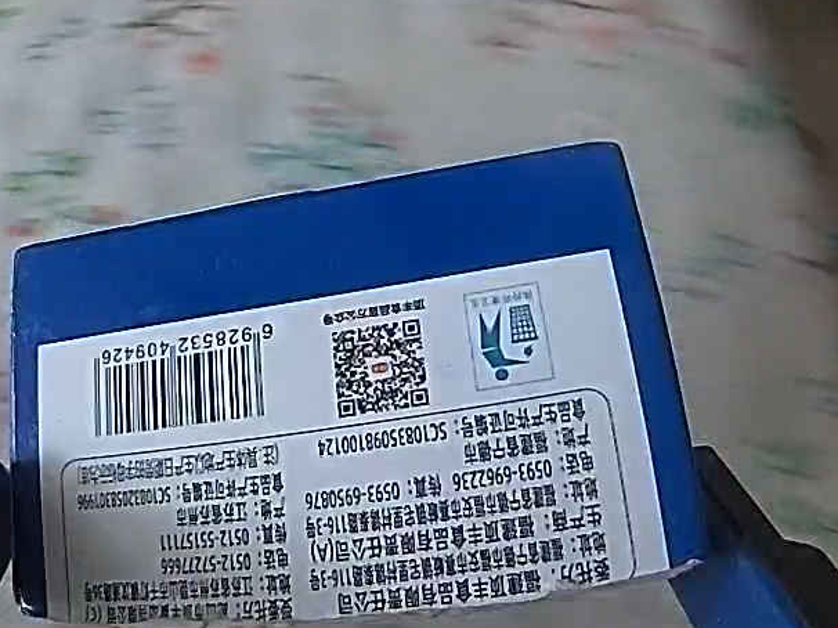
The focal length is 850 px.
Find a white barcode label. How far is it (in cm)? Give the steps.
Position in the image: (165, 385)
Endpoints: (171, 342), (181, 426)
Apparent span = √((181 − 171)² + (426 − 342)²) = 85 px
True span ≈ 1.1 cm
Depth = focal length × true span / apparent span = 850 × 1.1 / 85 = 11.0 cm
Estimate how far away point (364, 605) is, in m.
0.09
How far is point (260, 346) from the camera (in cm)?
10.3
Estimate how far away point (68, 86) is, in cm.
26.3
